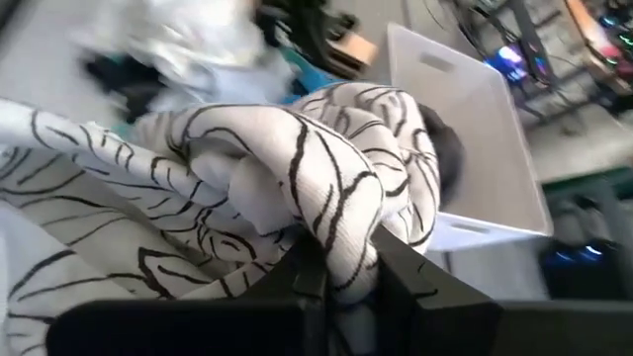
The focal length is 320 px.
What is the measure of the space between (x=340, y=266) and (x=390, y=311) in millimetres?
16

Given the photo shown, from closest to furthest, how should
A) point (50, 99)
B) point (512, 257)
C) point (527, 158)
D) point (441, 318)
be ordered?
1. point (441, 318)
2. point (50, 99)
3. point (527, 158)
4. point (512, 257)

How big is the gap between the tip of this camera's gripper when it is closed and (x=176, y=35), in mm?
494

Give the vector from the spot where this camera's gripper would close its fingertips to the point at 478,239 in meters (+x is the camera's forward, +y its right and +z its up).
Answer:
(0.446, 0.269, -0.091)

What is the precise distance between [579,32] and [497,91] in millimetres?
2681

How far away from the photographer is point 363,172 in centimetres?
8.5

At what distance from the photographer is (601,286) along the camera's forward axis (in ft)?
7.433

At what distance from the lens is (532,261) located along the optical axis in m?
2.550

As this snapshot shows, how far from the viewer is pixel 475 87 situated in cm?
71.5

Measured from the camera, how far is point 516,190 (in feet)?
1.973

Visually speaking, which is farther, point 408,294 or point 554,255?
point 554,255

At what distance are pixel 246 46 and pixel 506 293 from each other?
239.9 centimetres

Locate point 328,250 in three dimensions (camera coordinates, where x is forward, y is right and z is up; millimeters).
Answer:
(74, 2, -17)

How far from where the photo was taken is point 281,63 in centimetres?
59.9

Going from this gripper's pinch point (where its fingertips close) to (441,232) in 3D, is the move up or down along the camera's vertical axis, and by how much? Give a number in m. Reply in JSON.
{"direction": "down", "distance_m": 0.071}

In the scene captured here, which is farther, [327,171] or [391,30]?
[391,30]

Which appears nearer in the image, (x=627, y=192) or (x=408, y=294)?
(x=408, y=294)

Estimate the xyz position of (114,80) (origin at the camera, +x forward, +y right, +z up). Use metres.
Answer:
(0.485, -0.315, 0.149)

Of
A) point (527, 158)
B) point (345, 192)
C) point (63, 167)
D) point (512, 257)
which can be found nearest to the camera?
point (345, 192)

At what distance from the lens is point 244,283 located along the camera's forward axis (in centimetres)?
10.4

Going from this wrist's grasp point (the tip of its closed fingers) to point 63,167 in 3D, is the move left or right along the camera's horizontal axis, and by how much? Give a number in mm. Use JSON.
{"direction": "left", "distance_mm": 124}

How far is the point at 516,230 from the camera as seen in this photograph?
1.612 ft

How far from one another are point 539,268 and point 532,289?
0.271 m

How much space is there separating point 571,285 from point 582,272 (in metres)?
0.127

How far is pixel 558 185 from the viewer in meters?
2.757

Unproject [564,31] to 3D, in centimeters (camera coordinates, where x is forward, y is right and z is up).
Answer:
(262.4, 204.7, 122.3)

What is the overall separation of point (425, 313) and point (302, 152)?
0.046 m
